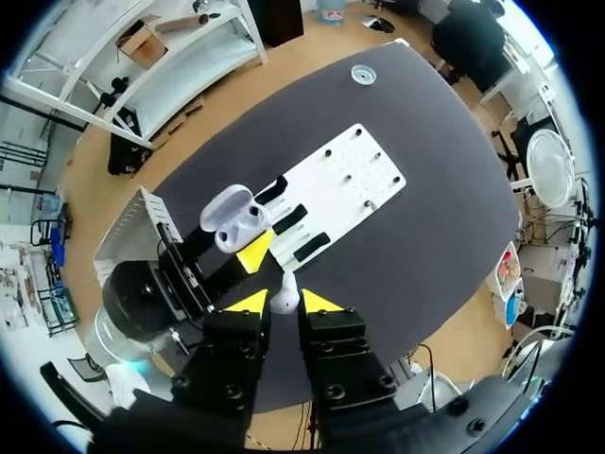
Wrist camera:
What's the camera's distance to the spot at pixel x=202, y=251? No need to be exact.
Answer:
18cm.
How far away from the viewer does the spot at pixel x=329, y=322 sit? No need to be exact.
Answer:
8cm.
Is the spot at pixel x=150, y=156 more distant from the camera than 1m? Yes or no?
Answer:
Yes.
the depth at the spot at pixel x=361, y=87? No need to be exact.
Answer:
37cm.
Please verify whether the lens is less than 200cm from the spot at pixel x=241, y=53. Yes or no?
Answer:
Yes.
